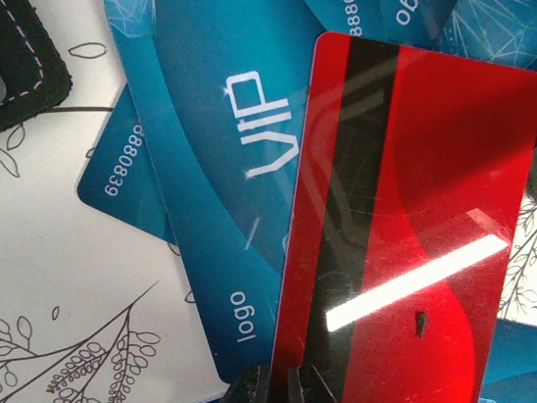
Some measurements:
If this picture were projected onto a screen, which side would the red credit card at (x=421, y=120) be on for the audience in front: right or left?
right

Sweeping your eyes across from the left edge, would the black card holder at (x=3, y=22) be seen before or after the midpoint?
before

